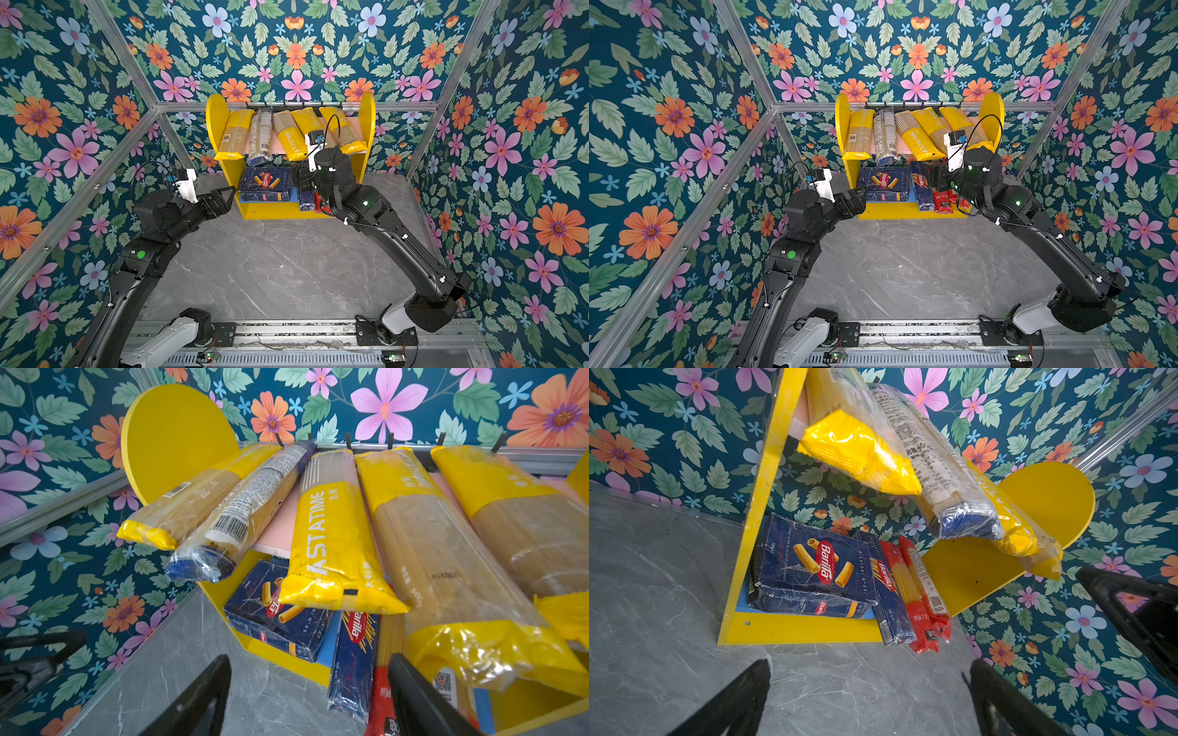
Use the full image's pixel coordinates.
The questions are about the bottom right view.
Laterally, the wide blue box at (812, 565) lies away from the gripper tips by 4in to the left.
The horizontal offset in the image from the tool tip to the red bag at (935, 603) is 6in to the right.
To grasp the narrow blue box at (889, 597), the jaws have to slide right.
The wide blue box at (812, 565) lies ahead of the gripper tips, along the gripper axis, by 9in.
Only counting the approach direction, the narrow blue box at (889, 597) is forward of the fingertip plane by 11in.
